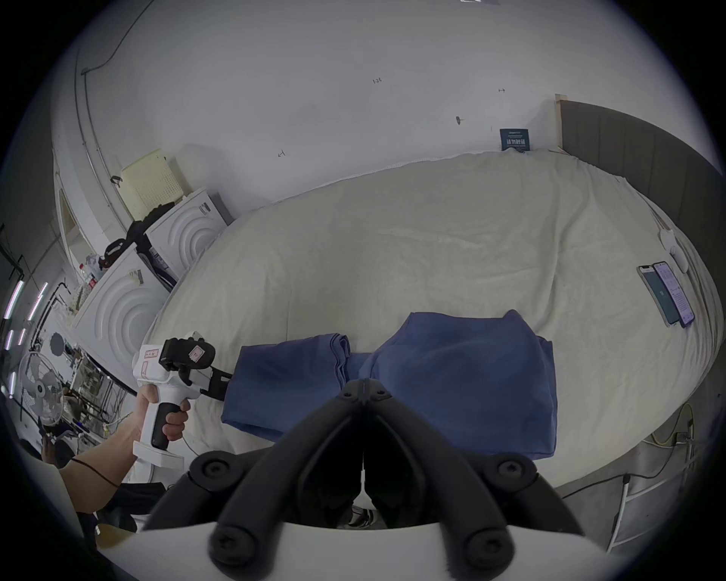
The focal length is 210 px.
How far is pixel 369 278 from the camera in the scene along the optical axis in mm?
386

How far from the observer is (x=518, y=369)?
7.50 inches

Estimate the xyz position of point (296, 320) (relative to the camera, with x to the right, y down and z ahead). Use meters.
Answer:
(-0.120, 0.053, 0.372)

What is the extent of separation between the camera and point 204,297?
582mm

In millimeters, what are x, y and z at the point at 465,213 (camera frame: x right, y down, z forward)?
(236, -179, 441)

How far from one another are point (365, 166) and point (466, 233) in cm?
88.7

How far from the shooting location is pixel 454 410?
0.626 ft

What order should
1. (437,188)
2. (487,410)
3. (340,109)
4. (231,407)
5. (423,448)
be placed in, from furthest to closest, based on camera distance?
(340,109), (437,188), (231,407), (487,410), (423,448)

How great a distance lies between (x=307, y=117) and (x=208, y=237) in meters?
0.955

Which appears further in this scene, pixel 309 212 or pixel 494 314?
pixel 309 212

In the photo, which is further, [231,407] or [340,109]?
[340,109]

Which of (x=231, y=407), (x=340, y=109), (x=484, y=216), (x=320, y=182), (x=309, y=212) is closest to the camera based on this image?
(x=231, y=407)

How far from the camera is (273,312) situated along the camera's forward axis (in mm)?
408

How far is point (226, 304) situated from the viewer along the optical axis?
1.626ft

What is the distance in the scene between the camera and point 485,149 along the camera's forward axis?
0.843 meters

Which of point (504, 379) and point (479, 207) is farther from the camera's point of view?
point (479, 207)

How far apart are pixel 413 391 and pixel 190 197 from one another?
156.0 cm

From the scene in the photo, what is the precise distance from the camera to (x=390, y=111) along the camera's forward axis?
0.810 m

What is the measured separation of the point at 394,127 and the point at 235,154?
1.001 m

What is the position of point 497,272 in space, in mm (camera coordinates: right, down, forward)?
(217, -30, 304)

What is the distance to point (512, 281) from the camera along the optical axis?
0.283 metres

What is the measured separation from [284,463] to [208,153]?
5.727 feet

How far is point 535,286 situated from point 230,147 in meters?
1.623
